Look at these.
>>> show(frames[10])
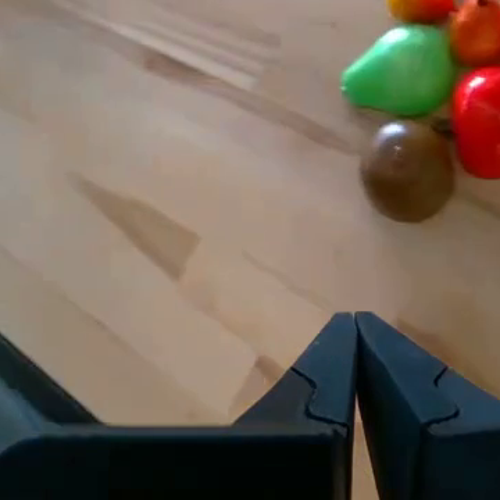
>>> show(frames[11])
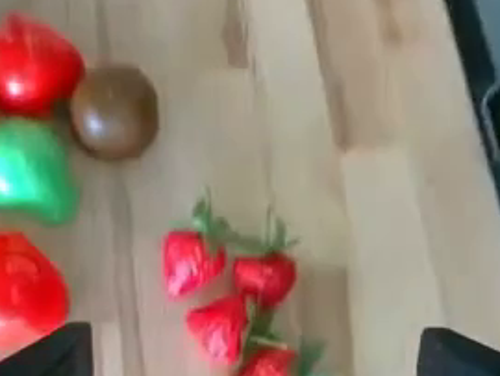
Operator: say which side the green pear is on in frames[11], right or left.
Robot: Left.
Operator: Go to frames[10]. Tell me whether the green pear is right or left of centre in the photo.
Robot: Right.
